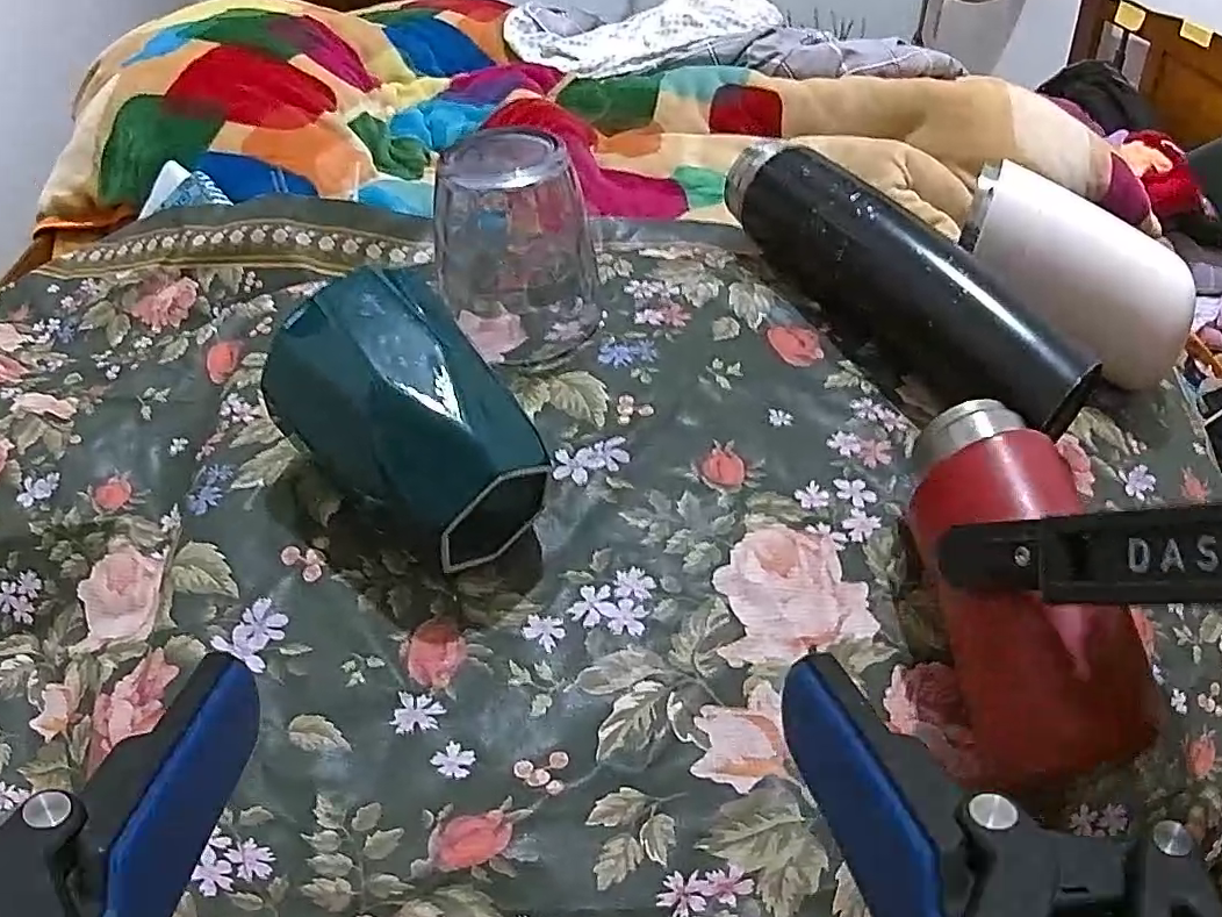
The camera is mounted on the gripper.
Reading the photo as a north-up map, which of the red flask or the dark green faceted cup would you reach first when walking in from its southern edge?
the red flask
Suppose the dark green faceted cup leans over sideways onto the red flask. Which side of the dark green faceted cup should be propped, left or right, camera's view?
right
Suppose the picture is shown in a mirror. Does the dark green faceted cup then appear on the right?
yes
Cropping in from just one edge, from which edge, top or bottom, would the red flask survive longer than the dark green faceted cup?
top
